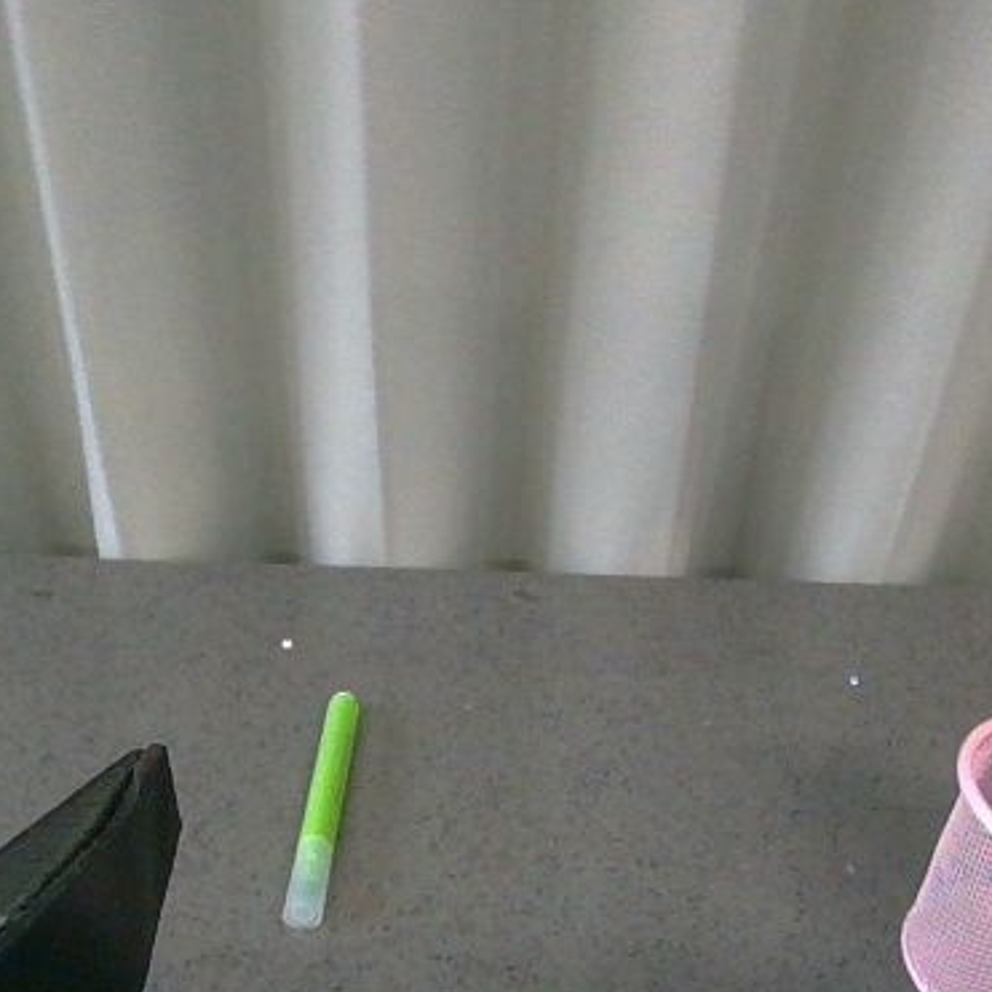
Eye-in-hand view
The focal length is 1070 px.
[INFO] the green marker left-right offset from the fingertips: left: 8.4 centimeters
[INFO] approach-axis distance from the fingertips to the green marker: 27.5 centimeters
